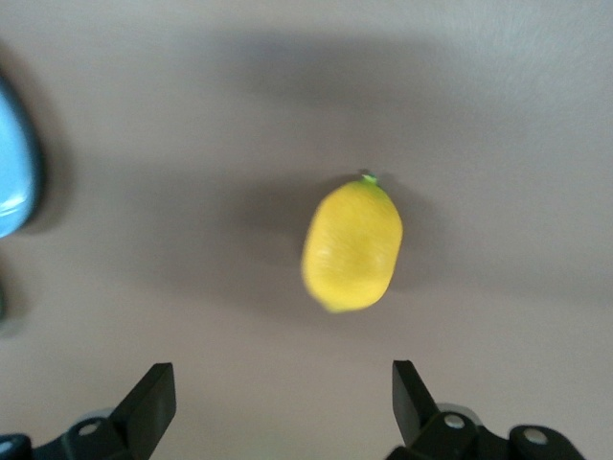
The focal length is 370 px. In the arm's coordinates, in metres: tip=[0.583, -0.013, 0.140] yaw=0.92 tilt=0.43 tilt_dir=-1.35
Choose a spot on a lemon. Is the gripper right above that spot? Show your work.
Lemon: at (351, 246)
Spot straight below the gripper: (329, 265)
Gap right in the image ≈ 0.013 m
Gap up in the image ≈ 0.014 m
Image right, in the arm's axes = (cos(yaw), sin(yaw)) = (cos(0.92), sin(0.92)) = (0.606, 0.796)
Image up, in the arm's axes = (-sin(yaw), cos(yaw)) = (-0.796, 0.606)
Move = gap right × image right + gap up × image up = 0.013 × (0.606, 0.796) + 0.014 × (-0.796, 0.606) = (-0.003, 0.019) m
New position = tip + move = (0.583, -0.013) + (-0.003, 0.019) = (0.580, 0.006) m
Distance to move = √((-0.003)² + 0.019²) = 0.019 m
Lined up (within 0.02 m)? 0.019 < 0.02, so yes
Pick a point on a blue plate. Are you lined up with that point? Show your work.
Blue plate: at (13, 163)
Spot straight below the gripper: (329, 265)
Gap right in the image ≈ -0.305 m
Gap up in the image ≈ 0.041 m
Image right, in the arm's axes = (cos(yaw), sin(yaw)) = (cos(0.92), sin(0.92)) = (0.606, 0.796)
Image up, in the arm's axes = (-sin(yaw), cos(yaw)) = (-0.796, 0.606)
Move = gap right × image right + gap up × image up = -0.305 × (0.606, 0.796) + 0.041 × (-0.796, 0.606) = (-0.217, -0.218) m
New position = tip + move = (0.583, -0.013) + (-0.217, -0.218) = (0.366, -0.231) m
Distance to move = √((-0.217)² + (-0.218)²) = 0.308 m
Lined up (within 0.02 m)? 0.308 ≥ 0.02, so no
